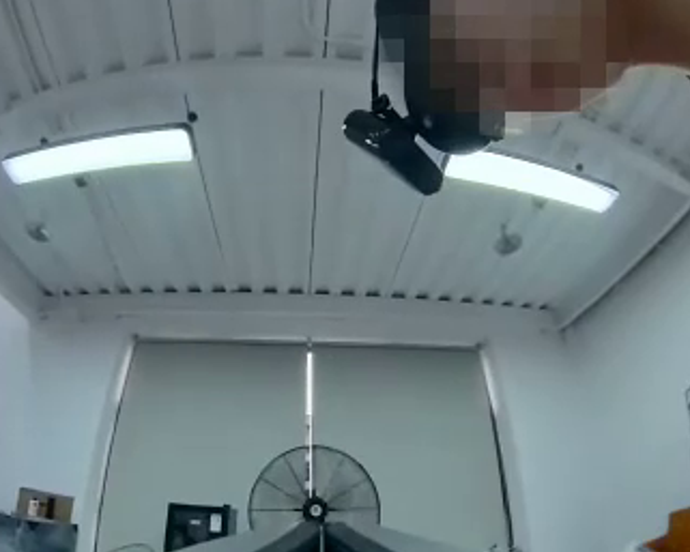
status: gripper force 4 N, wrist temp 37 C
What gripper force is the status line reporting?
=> 4 N
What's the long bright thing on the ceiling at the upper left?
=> It's a ceiling light that's switched on.
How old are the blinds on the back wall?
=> Can't tell the age of the blinds from a photo.
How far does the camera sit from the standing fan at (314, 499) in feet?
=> 5.1 feet
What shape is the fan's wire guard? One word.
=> Round
